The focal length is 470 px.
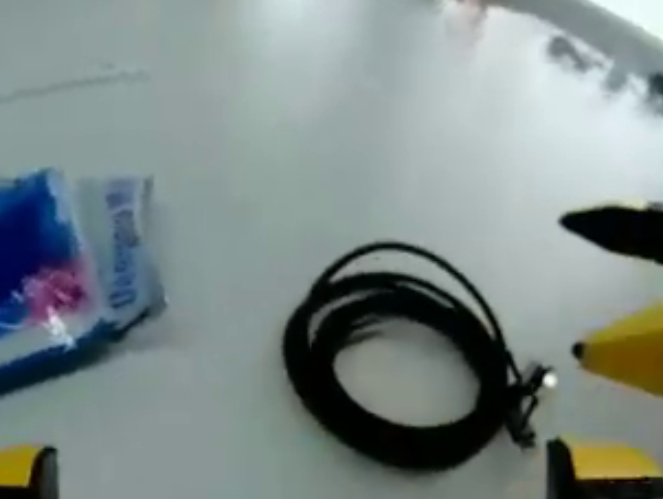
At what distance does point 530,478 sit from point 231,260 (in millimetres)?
184

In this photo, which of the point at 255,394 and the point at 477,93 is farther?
the point at 477,93

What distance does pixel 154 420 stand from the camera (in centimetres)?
16.6

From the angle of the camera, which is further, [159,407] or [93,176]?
[93,176]

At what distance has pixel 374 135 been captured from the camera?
385 millimetres

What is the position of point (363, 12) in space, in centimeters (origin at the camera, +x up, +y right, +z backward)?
(42.8, 6.5, -76.9)

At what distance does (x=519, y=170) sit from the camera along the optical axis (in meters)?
0.41

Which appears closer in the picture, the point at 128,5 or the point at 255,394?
the point at 255,394

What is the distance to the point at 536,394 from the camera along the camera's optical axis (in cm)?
20.8

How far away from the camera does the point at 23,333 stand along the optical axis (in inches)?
6.35

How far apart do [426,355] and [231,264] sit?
110 millimetres

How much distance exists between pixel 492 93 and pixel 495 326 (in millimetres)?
438

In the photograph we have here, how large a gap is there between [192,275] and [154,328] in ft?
0.12

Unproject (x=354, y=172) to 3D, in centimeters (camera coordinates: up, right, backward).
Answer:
(5.5, 1.7, -33.3)

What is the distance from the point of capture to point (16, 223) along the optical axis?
163mm

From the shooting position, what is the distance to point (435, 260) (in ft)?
0.79

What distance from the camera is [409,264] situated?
10.67 inches

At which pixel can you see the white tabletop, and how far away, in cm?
[262,130], 35.1 cm
